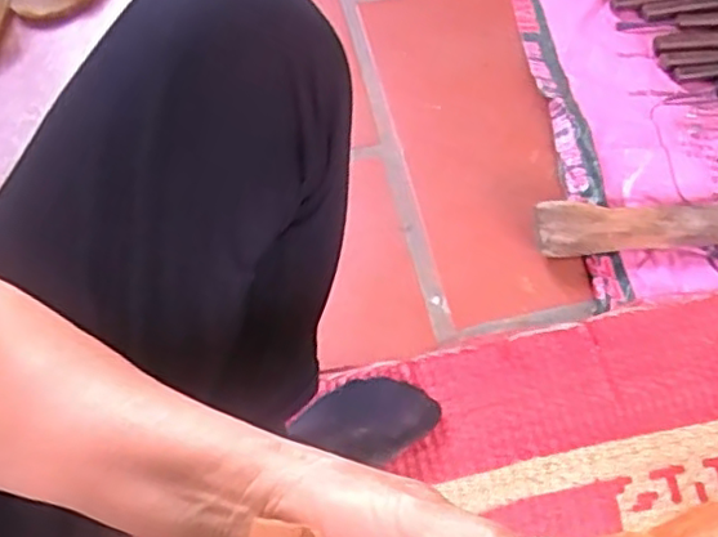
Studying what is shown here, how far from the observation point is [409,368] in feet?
2.268

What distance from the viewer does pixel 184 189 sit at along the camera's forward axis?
1.171 ft

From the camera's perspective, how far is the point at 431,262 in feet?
2.469

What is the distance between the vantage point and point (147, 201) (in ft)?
1.193

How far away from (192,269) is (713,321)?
515 millimetres

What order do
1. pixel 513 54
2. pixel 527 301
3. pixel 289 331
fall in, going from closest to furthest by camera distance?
1. pixel 289 331
2. pixel 527 301
3. pixel 513 54

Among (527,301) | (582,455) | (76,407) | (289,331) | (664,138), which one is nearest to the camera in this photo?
(76,407)

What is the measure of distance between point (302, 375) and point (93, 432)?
8.62 inches

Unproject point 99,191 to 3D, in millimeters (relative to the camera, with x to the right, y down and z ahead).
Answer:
(-118, -36, 370)

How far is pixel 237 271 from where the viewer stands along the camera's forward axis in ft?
1.279

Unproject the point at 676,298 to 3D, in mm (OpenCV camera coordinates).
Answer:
(306, 29, 693)

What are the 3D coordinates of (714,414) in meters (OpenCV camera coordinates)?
(0.317, 0.130, 0.634)

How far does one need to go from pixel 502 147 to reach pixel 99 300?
548mm

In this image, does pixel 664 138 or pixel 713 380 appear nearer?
pixel 713 380

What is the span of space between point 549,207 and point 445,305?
142mm

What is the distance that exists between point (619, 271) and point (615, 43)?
33.0cm

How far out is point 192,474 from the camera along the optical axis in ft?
1.074

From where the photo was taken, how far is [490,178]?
2.649 ft

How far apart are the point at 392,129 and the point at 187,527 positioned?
60.1 centimetres

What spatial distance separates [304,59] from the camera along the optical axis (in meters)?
0.364

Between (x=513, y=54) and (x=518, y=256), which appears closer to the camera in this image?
(x=518, y=256)

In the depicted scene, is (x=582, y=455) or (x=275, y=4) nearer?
(x=275, y=4)

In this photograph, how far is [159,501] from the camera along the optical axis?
329mm
